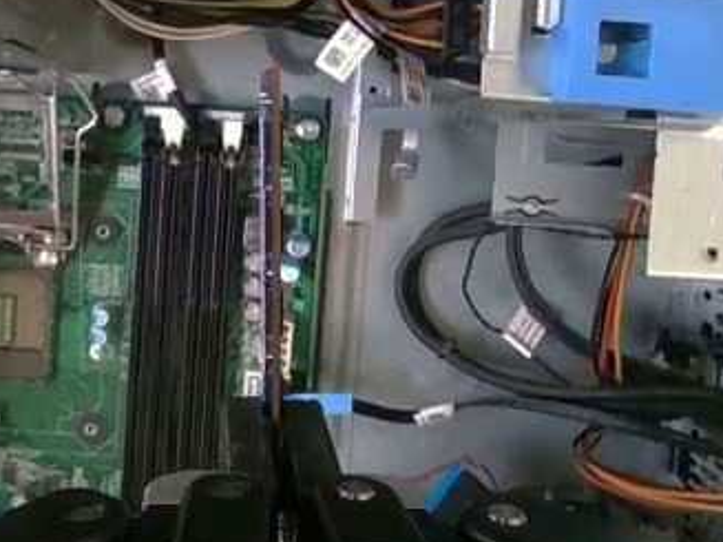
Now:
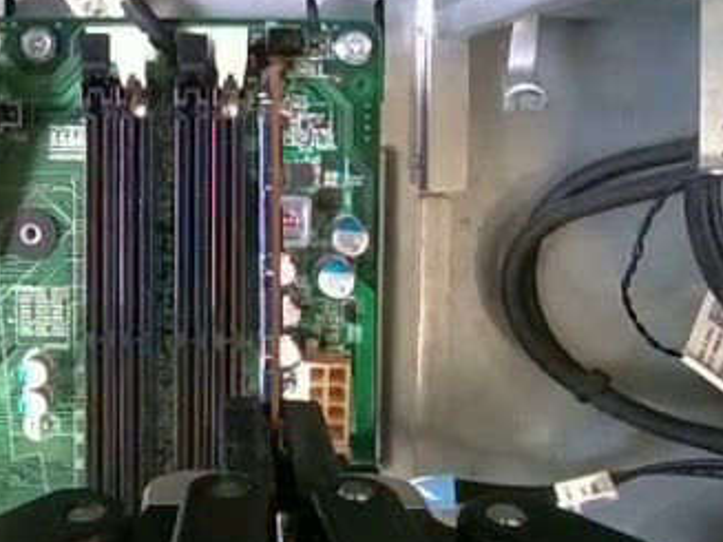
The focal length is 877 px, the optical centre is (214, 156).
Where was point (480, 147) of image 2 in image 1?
[387, 193]
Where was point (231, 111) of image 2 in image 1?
[230, 165]
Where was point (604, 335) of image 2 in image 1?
[454, 316]
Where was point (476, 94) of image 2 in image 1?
[383, 162]
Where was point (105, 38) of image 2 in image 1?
[158, 119]
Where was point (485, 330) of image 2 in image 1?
[382, 309]
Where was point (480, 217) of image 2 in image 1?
[383, 238]
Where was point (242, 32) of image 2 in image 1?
[240, 116]
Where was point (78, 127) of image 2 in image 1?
[136, 168]
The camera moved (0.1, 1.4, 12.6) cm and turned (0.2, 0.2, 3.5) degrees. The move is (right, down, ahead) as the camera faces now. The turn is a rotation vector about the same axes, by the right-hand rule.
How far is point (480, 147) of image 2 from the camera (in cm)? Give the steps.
Same point in image 1: (387, 193)
Lens distortion: small
With the camera's turn undone = (387, 193) rotated by (-0.2, -0.2, -3.5) degrees = (386, 186)
Shift in x = 386 - 480 = -94 px
Pixels from centre = 386 - 214 = 172 px
Depth = (focal length * move right - pixels from centre * move ahead) / shift = (877 * 0.1 - 172 * 12.6) / (-94) = (87.7 - 2167.2) / (-94) = -2079.5 / (-94) = 22.1 cm
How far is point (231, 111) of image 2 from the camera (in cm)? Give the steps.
Same point in image 1: (230, 165)
Lens distortion: small
With the camera's turn undone = (230, 165) rotated by (-0.2, -0.2, -3.5) degrees = (228, 167)
Shift in y = 167 - 111 = 56 px
Pixels from centre = 167 - 156 = 11 px
Depth = (focal length * move down - pixels from centre * move ahead) / shift = (877 * 1.4 - 11 * 12.6) / 56 = (1227.8 - 138.6) / 56 = 1089.2 / 56 = 19.4 cm
